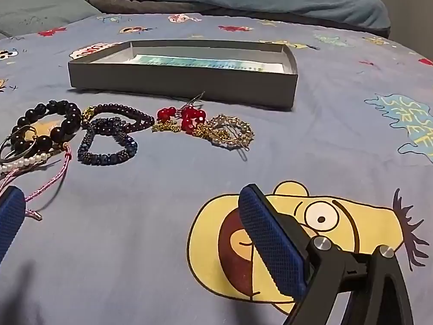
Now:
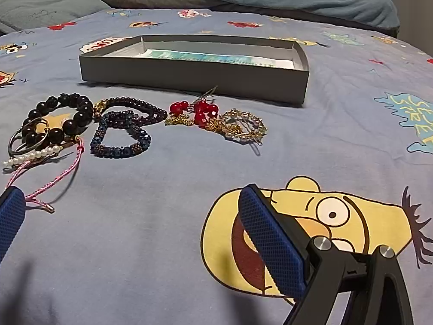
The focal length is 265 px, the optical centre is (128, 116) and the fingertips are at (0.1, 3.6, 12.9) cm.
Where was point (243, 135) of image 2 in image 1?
[230, 140]
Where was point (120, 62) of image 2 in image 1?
[109, 69]
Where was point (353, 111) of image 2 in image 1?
[342, 115]
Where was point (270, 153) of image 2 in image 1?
[257, 159]
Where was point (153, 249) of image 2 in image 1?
[139, 257]
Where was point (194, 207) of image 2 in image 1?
[179, 215]
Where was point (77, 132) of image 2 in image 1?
[64, 139]
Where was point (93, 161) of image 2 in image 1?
[80, 169]
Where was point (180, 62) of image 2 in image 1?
[169, 67]
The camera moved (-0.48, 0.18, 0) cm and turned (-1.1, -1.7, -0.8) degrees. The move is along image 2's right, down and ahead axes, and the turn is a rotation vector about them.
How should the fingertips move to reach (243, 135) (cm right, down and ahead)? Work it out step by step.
In image 1: (230, 140)
Lens distortion: small
With the camera's turn undone = (230, 140) rotated by (1.1, 1.7, 0.8) degrees = (239, 137)
Parallax in x = 239 - 243 = -4 px, too small to triangulate
Depth by eye ~ 18.8 cm
Right of the camera ~ 8.8 cm
Down from the camera ~ 1.5 cm
From the fingertips = (right, down, depth) - fingertips = (8.8, 1.5, 18.8) - (0.1, 3.6, 12.9) = (8.7, -2.1, 5.9) cm
Between the fingers? no
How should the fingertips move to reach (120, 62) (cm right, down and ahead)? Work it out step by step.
In image 1: (109, 69)
Lens distortion: small
With the camera's turn undone = (109, 69) rotated by (1.1, 1.7, 0.8) degrees = (118, 64)
Parallax in x = 118 - 120 = -2 px, too small to triangulate
Depth by eye ~ 32.4 cm
Right of the camera = (x - centre x) * depth / focal length = (120 - 128) * 32.4 / 265 = -1.0 cm
Down from the camera = (y - centre y) * depth / focal length = (62 - 116) * 32.4 / 265 = -6.6 cm
From the fingertips = (right, down, depth) - fingertips = (-1.0, -6.6, 32.4) - (0.1, 3.6, 12.9) = (-1.1, -10.2, 19.5) cm
Between the fingers? no
